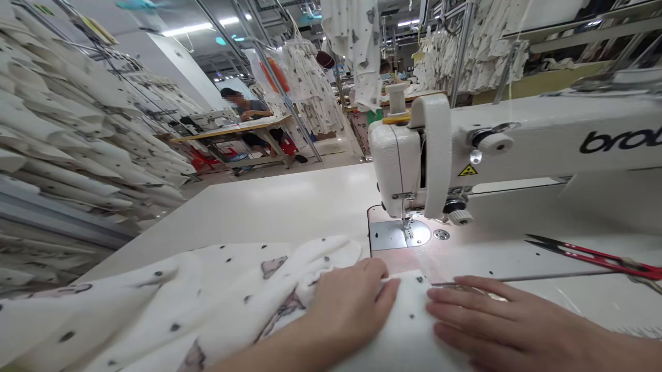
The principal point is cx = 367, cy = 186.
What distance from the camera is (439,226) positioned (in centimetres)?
27.1

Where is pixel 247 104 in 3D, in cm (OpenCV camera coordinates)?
(-139.8, -127.1, 192.9)

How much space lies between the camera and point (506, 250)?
219 millimetres

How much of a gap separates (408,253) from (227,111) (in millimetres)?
2405

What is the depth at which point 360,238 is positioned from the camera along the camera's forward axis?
273 mm

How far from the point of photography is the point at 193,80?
3498 mm

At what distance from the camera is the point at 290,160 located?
226.3cm

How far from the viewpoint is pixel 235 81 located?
2757 mm

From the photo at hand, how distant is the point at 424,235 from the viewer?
10.27 inches

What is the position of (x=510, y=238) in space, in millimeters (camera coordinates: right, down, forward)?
(205, 97, 234)

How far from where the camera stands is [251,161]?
1947mm

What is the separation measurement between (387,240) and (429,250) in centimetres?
6.3

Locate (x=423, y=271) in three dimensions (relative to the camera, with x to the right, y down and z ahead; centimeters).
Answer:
(7.2, 14.4, 21.0)

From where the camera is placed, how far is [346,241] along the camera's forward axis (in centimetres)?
26.1
